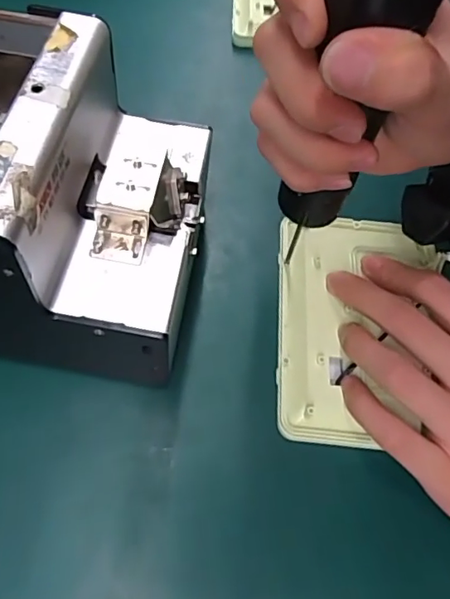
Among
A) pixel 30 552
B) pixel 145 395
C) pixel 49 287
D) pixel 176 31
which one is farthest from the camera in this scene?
pixel 176 31

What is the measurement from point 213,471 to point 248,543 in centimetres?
3.4

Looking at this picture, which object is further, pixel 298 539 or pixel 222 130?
pixel 222 130

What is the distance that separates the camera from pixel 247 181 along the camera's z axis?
0.37 meters

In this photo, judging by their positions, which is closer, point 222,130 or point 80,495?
point 80,495

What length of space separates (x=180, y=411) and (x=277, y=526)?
71 millimetres

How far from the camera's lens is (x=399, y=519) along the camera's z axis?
0.30 meters

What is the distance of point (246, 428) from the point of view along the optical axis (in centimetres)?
30.9

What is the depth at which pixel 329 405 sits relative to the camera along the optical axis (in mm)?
301

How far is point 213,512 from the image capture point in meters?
0.29

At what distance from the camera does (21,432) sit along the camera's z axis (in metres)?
0.30

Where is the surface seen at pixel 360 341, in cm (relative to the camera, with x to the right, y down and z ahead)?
(6.8, 1.6, 28.3)

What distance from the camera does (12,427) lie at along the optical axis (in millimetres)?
300

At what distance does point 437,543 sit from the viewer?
0.960 ft

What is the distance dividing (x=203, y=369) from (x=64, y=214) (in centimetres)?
12.2

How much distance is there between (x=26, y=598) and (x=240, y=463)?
11.0 centimetres

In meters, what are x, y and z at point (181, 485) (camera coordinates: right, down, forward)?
(-0.023, 0.086, 0.297)

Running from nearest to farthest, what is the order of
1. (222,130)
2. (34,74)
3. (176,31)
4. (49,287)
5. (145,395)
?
(34,74) → (49,287) → (145,395) → (222,130) → (176,31)

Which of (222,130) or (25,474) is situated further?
(222,130)

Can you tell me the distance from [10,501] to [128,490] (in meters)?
0.06

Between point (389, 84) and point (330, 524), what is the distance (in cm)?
22.0

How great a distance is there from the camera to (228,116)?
39.6 cm

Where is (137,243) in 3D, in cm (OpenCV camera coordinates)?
(-4.2, -3.0, 25.3)
